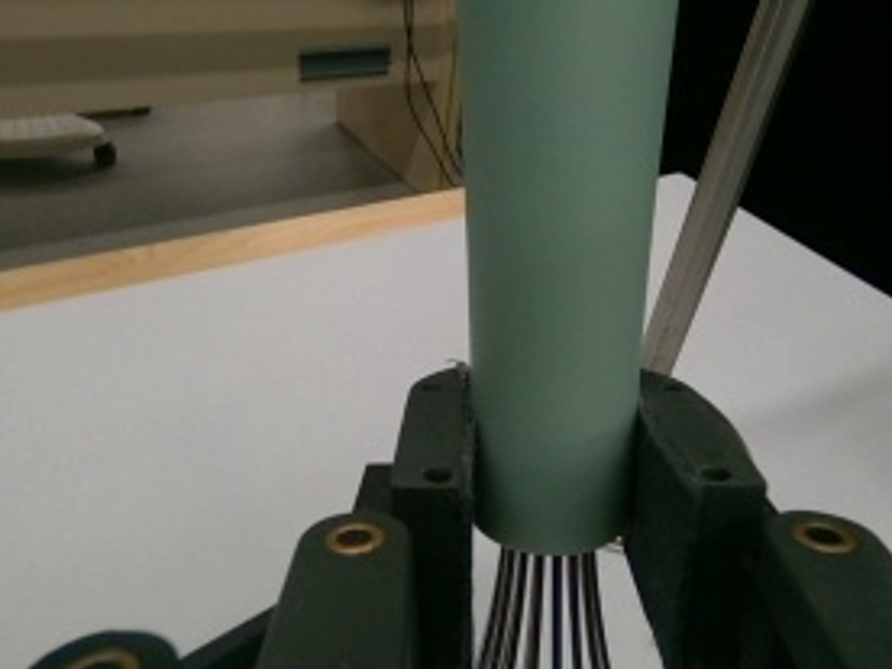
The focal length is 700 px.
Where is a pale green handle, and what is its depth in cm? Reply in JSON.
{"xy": [563, 56], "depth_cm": 7.3}
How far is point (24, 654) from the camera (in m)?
0.268
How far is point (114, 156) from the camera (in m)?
1.769
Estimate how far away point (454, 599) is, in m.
0.078
